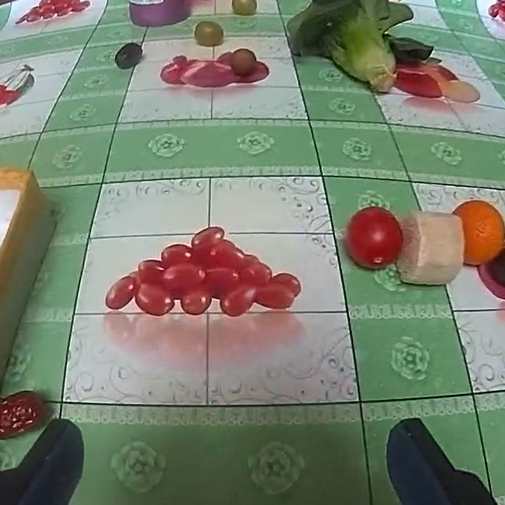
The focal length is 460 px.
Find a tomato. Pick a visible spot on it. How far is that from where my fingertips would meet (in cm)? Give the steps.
Where the fingertips would meet: pixel (232, 419), depth ~ 13.1 cm
Tomato: pixel (374, 235), depth ~ 21.5 cm
Forward = object depth - fingertip depth = 21.5 - 13.1 = 8.4 cm
Right of the fingertips ~ 6.9 cm
Down from the fingertips ~ -6.6 cm
Distance = sqrt(forward**2 + right**2 + down**2) = sqrt(8.4**2 + 6.9**2 + (-6.6)**2) = 12.7 cm
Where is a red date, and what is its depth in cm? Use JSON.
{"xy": [16, 414], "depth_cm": 17.7}
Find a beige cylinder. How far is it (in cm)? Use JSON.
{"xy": [430, 249], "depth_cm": 20.3}
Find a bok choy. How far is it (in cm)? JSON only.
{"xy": [353, 28], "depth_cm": 30.9}
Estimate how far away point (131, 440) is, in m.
0.19
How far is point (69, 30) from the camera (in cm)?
41.1
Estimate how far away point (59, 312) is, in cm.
22.2
